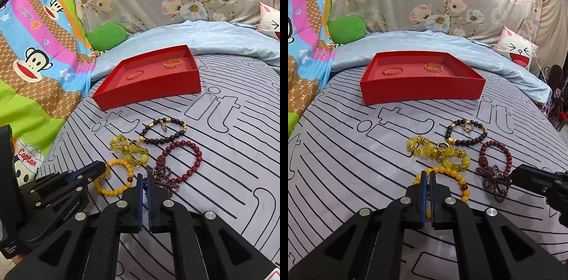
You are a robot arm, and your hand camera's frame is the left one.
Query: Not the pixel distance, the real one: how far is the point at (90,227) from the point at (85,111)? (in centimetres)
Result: 36.5
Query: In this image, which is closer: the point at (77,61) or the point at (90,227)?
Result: point at (90,227)
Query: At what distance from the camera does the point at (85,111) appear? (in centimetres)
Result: 37.2
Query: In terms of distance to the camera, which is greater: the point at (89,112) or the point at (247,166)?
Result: point at (89,112)
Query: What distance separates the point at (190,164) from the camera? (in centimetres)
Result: 16.1
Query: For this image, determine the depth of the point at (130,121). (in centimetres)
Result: 25.6
